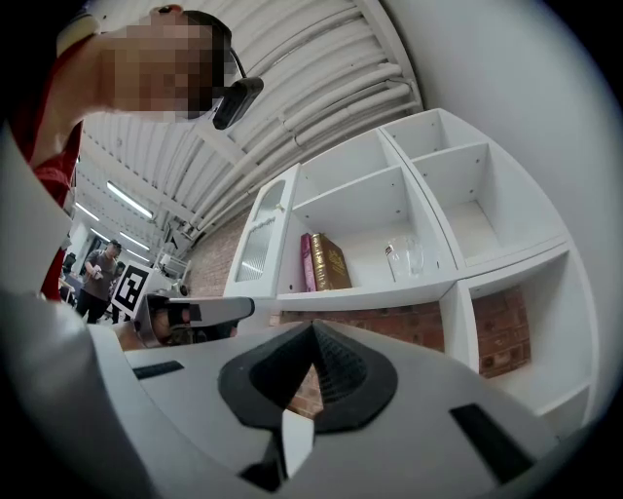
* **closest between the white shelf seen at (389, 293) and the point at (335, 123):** white shelf seen at (389, 293)
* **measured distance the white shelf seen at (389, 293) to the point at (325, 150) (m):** 1.354
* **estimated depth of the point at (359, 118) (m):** 0.916
